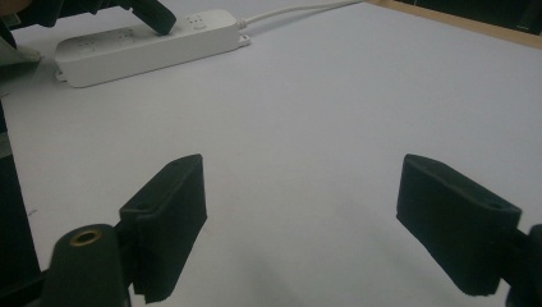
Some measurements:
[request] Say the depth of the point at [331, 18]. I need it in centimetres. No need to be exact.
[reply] 42 centimetres
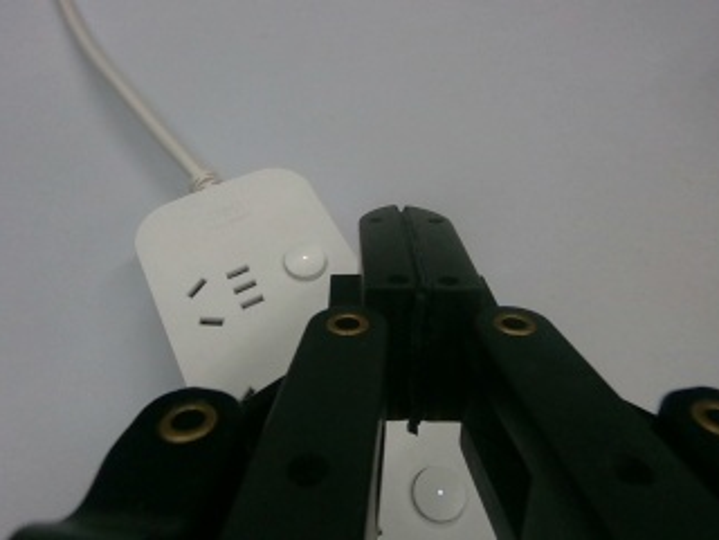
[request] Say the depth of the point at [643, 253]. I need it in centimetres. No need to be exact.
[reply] 22 centimetres
